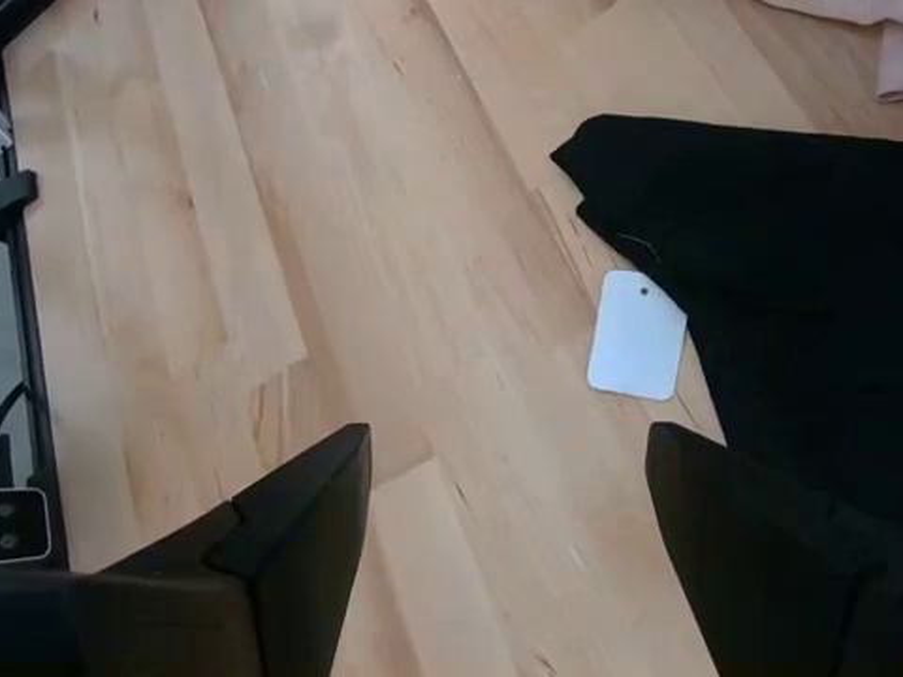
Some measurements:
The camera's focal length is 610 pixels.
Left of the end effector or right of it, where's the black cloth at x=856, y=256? right
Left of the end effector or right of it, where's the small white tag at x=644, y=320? right
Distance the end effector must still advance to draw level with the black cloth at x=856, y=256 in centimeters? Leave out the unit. 13
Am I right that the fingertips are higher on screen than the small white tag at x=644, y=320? no
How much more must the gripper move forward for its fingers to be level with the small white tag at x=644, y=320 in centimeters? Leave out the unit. 15
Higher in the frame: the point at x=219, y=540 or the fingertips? the fingertips
